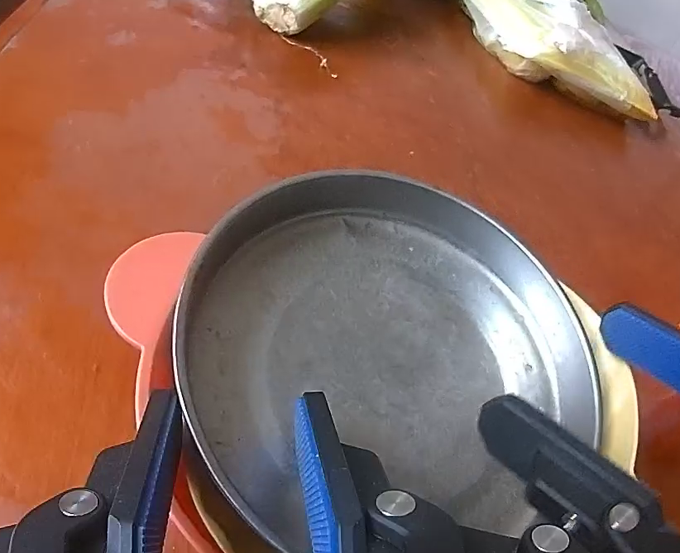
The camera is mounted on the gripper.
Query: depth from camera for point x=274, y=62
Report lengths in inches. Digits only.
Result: 11.5
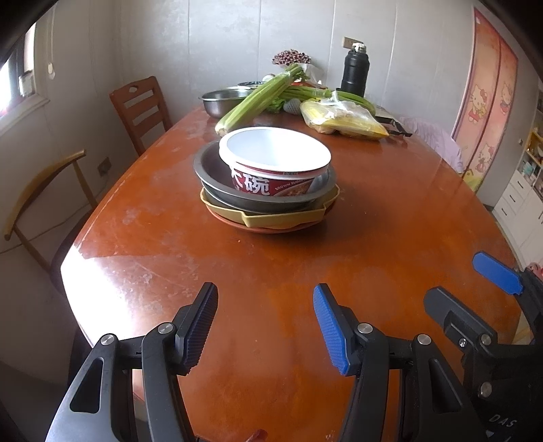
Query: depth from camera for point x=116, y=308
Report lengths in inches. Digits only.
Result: 6.2
